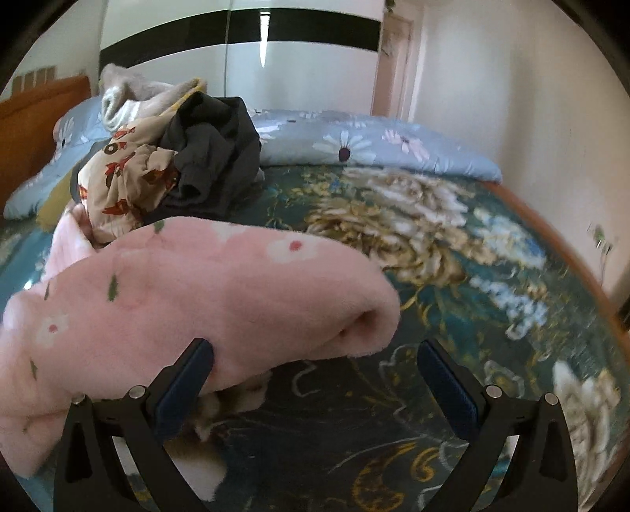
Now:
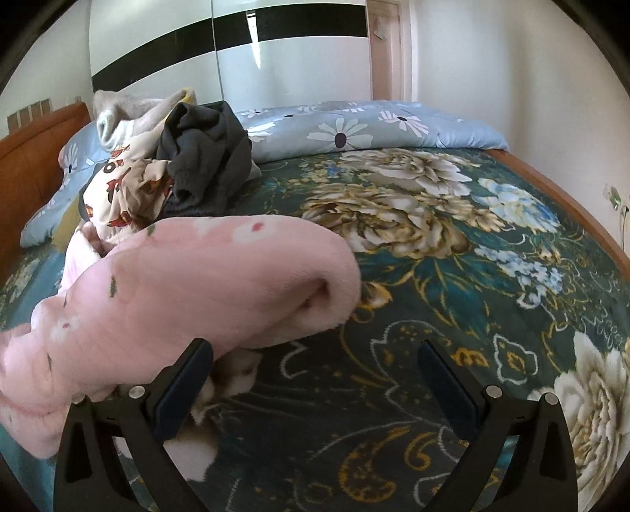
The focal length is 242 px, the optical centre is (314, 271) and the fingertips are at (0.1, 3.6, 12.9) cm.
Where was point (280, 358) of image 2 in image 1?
[291, 376]
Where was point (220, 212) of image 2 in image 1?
[222, 215]
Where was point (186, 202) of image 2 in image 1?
[189, 198]
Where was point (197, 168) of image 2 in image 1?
[206, 164]
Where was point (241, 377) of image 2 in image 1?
[250, 394]
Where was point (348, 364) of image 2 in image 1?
[359, 385]
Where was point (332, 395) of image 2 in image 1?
[344, 414]
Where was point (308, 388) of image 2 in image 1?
[321, 407]
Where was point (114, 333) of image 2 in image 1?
[116, 343]
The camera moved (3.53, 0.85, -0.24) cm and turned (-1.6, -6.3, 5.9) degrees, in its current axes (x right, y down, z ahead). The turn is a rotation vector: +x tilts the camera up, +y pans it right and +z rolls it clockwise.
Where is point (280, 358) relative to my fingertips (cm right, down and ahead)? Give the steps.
In image 1: (291, 376)
Lens distortion: small
Without the rotation = (291, 376) rotated by (1.6, 6.3, -5.9) degrees = (328, 368)
Disparity in x = 328 - 280 = 48 px
Pixels from centre = 328 - 314 = 14 px
Depth = (focal length * move right - pixels from centre * move ahead) / disparity = (242 * 3.53 - 14 * (-0.24)) / 48 = (854.26 - (-3.36)) / 48 = 857.62 / 48 = 17.9 cm
Right of the camera: about -2.7 cm
Down from the camera: about 6.8 cm
Offset = (right, down, depth) - fingertips = (-2.7, 6.8, 17.9) - (0.1, 3.6, 12.9) = (-2.8, 3.2, 5.0) cm
Would closing now pinch that exact spot? no
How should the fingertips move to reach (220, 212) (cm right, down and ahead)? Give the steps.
In image 1: (222, 215)
Lens distortion: small
Without the rotation = (222, 215) rotated by (1.6, 6.3, -5.9) degrees = (245, 218)
Disparity in x = 245 - 220 = 25 px
Pixels from centre = 245 - 314 = -69 px
Depth = (focal length * move right - pixels from centre * move ahead) / disparity = (242 * 3.53 - (-69) * (-0.24)) / 25 = (854.26 - 16.56) / 25 = 837.7 / 25 = 33.5 cm
Right of the camera: about -14.0 cm
Down from the camera: about -8.7 cm
Offset = (right, down, depth) - fingertips = (-14.0, -8.7, 33.5) - (0.1, 3.6, 12.9) = (-14.1, -12.3, 20.6) cm
Would closing now pinch that exact spot? no
